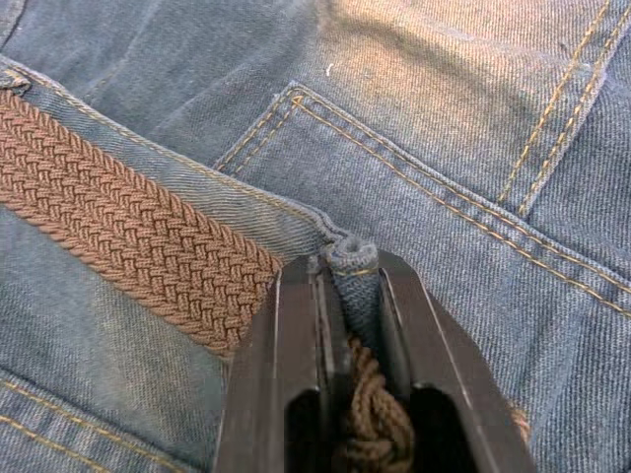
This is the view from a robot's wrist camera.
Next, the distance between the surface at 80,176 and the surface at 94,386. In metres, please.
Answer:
About 0.061 metres, straight-line.
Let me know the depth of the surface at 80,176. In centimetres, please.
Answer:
11.6 centimetres from the camera.
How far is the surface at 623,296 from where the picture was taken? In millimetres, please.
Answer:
Close to 91 millimetres.
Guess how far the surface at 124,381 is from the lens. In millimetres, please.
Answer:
101 millimetres, roughly.
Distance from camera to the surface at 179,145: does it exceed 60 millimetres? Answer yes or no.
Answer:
Yes
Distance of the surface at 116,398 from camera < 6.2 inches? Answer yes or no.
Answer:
Yes
